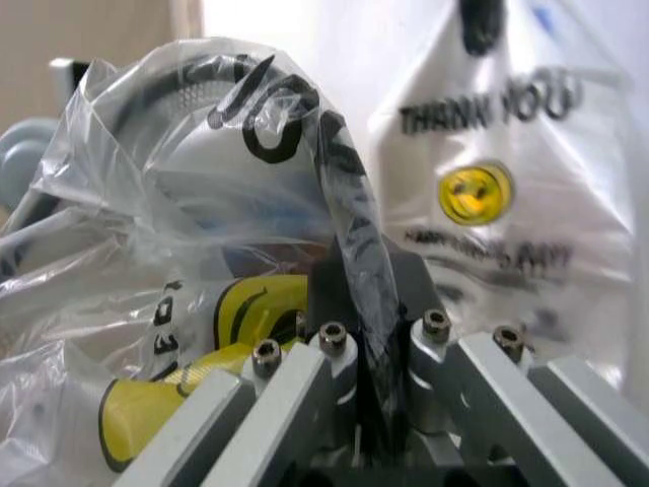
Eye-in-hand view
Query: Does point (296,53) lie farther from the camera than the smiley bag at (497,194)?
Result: Yes.
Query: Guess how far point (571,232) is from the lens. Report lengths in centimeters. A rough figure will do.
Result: 34 centimeters, roughly.
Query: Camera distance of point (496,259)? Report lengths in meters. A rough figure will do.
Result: Roughly 0.41 meters.
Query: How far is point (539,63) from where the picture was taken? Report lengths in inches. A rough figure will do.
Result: Close to 14 inches.
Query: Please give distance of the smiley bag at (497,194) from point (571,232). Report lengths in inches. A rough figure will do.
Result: Straight line: 3 inches.
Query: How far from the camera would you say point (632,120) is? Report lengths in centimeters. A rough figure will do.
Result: Estimated at 34 centimeters.
